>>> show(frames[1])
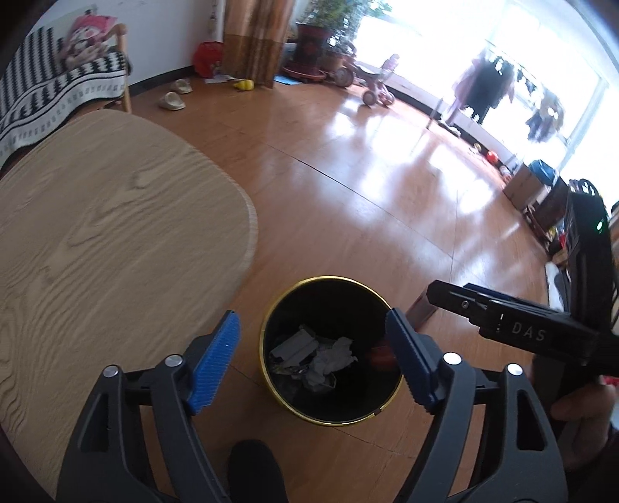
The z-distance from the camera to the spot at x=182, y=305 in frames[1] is 13.7 centimeters.
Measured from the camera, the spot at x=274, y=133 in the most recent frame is 110.8 centimeters away.
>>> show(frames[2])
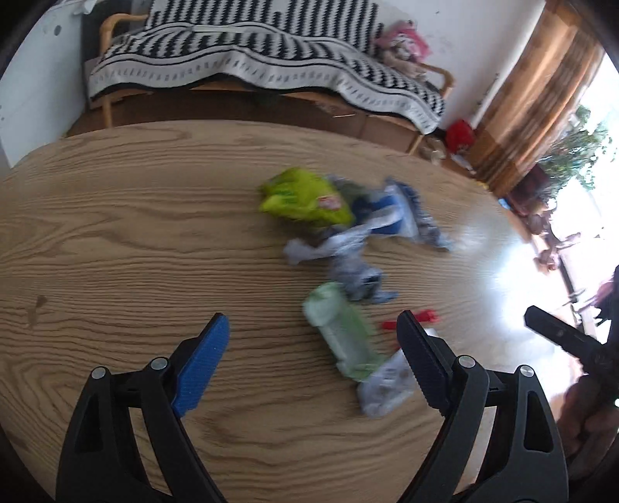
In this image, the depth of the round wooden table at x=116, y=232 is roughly 17.0 centimeters.
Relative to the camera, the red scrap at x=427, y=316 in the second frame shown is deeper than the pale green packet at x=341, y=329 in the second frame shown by 3.7 centimeters.
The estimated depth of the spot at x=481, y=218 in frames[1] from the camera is 123.1 centimeters.
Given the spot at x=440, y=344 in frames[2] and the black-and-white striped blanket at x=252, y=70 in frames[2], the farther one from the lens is the black-and-white striped blanket at x=252, y=70 in frames[2].
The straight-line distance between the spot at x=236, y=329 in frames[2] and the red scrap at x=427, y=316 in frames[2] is 17.3 centimeters.
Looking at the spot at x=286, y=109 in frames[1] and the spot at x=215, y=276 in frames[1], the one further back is the spot at x=286, y=109 in frames[1].
